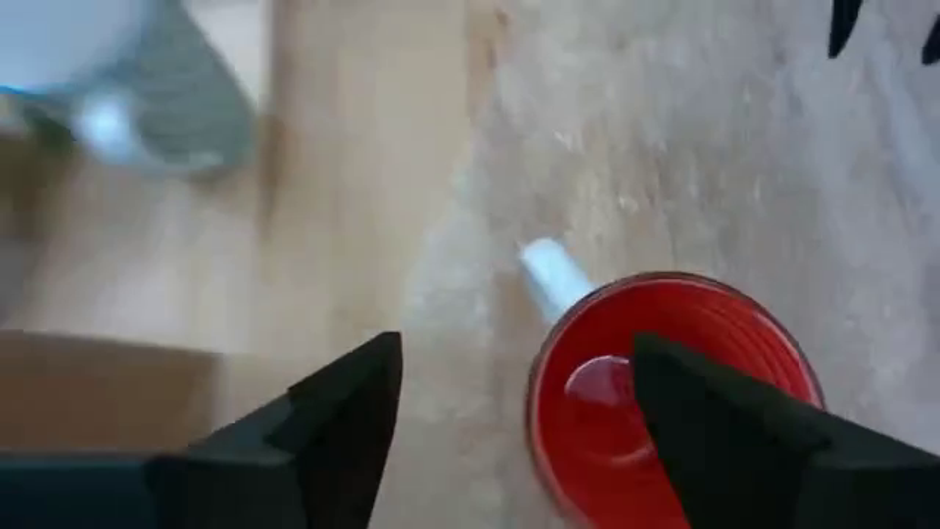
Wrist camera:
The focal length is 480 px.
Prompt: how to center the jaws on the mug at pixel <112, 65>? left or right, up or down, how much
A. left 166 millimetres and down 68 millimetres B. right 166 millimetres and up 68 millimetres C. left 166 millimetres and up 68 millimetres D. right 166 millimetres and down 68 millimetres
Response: C. left 166 millimetres and up 68 millimetres

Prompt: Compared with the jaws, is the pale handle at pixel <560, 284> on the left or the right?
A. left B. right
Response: B. right

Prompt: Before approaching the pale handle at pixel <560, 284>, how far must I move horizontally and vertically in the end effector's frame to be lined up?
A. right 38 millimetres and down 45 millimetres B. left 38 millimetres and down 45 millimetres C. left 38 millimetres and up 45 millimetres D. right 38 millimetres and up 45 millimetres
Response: A. right 38 millimetres and down 45 millimetres

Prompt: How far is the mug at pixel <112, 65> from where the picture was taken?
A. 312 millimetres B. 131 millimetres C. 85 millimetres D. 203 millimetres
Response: D. 203 millimetres

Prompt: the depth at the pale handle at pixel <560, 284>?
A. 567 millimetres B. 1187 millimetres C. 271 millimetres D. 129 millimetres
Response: C. 271 millimetres

